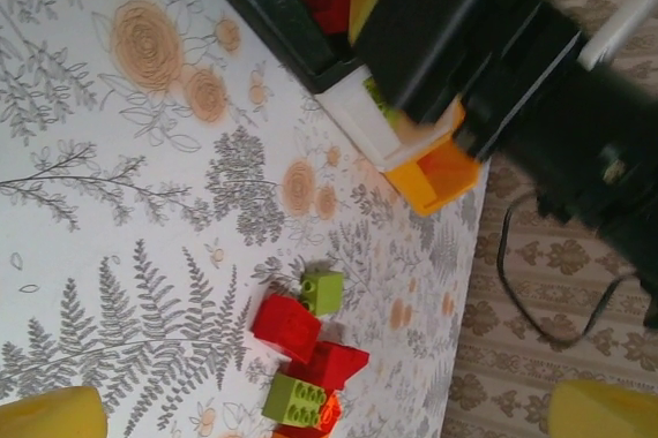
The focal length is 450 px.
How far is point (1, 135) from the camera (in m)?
0.163
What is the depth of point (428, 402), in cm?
69.8
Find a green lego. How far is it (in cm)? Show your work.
Pixel: (294, 402)
Opposite edges: (287, 424), (303, 382)
Apparent size = sqrt((303 - 287)^2 + (424 - 382)^2) = 45 px
True size: about 3.0 cm
Distance from the camera = focal length * true size / apparent size = 450 * 3.0 / 45 = 30.0 cm
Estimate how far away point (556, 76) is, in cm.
17.8
